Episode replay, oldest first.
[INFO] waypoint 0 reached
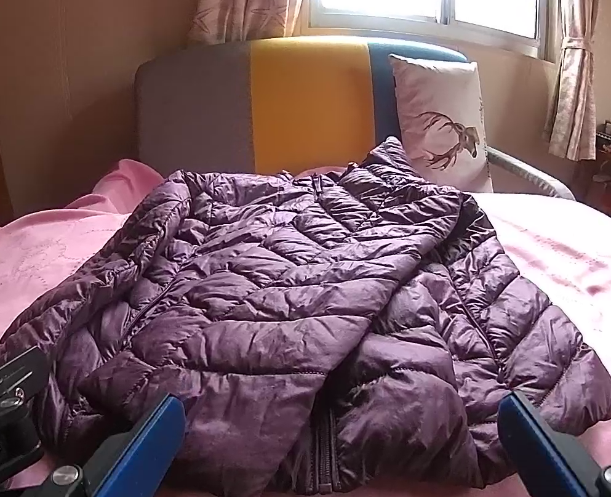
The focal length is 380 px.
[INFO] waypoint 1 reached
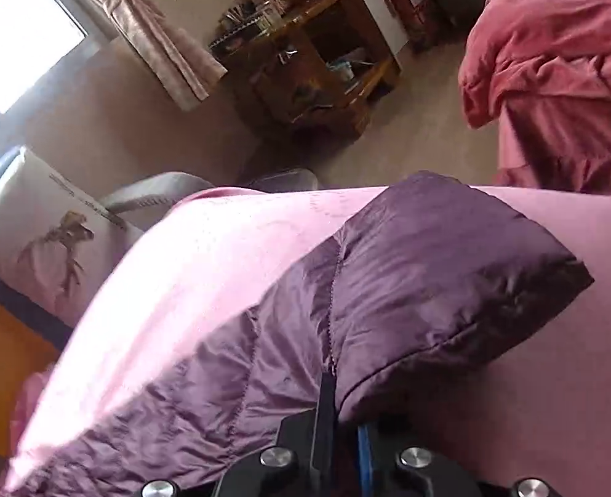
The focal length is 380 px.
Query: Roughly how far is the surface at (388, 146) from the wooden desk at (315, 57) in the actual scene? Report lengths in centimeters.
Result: Around 47 cm, point to point.
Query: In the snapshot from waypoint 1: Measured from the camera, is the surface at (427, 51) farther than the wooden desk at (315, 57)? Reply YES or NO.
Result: YES
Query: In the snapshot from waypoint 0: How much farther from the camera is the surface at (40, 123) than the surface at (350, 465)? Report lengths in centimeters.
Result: by 113 cm
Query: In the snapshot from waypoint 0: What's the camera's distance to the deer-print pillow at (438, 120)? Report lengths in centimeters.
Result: I'd say 108 cm.
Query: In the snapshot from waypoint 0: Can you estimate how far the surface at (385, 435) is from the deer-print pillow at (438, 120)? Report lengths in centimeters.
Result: Roughly 110 cm in a straight line.
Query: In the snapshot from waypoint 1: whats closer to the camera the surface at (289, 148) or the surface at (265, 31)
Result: The surface at (265, 31) is nearer.
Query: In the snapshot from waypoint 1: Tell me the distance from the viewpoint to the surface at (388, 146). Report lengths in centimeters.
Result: 136 cm.
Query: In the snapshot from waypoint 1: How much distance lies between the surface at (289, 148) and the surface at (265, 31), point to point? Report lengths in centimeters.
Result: Estimated: 57 cm.
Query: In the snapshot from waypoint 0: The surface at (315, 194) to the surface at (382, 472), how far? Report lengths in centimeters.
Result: 45 cm or so.
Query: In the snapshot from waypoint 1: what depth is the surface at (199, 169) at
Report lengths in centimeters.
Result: The surface at (199, 169) sits about 149 cm away.
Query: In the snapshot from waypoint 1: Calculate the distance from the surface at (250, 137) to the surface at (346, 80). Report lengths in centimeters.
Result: Just about 49 cm.
